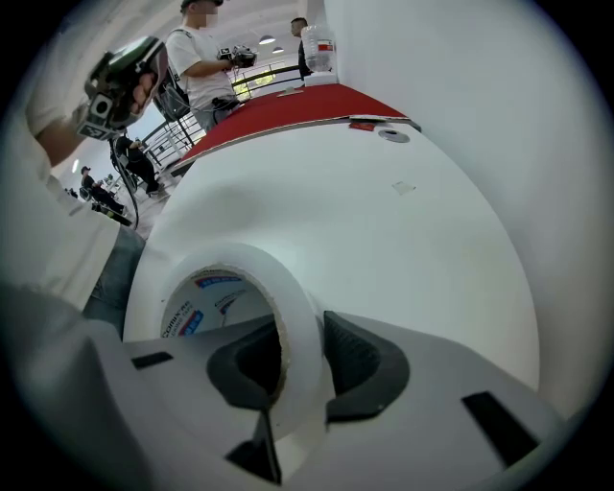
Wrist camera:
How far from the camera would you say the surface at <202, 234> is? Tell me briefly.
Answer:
I'd say 0.178 m.
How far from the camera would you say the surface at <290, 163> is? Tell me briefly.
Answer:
I'd say 0.224 m.
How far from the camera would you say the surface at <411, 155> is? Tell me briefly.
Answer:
I'd say 0.200 m.
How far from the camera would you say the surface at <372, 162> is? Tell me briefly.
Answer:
I'd say 0.198 m.
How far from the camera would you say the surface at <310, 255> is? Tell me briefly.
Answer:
I'd say 0.139 m.
